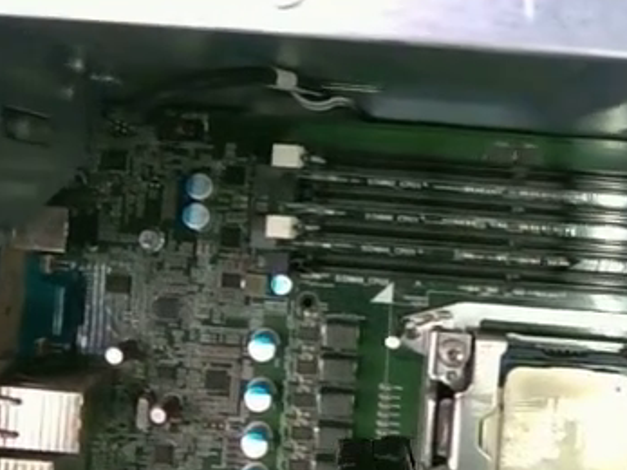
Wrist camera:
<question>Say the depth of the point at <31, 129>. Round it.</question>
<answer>14 cm</answer>
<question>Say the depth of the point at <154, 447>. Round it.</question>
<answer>23 cm</answer>
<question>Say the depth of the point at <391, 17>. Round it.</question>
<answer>7 cm</answer>
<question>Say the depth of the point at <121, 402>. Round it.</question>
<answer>23 cm</answer>
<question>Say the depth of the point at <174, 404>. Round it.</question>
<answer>22 cm</answer>
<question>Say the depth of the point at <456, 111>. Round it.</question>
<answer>20 cm</answer>
